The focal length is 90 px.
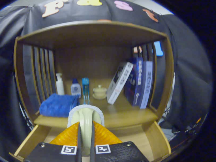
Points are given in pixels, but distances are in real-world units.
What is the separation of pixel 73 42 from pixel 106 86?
1.261 feet

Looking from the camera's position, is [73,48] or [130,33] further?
[73,48]

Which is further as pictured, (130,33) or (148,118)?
(148,118)

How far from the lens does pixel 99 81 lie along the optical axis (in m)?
0.592

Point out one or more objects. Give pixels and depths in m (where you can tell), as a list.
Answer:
- open drawer [155,143]
- worktop [127,113]: 0.363 m

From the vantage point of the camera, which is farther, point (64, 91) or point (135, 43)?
point (64, 91)

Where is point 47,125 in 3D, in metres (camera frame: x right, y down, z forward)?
(-0.220, 0.191, 0.230)

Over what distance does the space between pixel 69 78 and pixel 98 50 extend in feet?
0.962

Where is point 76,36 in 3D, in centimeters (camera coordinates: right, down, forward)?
(-11.7, -21.5, 30.4)

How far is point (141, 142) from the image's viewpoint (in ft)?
0.958

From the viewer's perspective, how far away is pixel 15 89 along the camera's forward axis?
39.9cm

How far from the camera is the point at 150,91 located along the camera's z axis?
1.309 feet

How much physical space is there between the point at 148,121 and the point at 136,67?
0.896 feet

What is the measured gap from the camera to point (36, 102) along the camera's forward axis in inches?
20.79

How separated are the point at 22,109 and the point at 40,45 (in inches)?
27.68

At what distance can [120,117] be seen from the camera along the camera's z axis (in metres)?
0.331

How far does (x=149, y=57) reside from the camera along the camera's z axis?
1.276ft

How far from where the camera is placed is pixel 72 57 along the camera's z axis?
523 millimetres
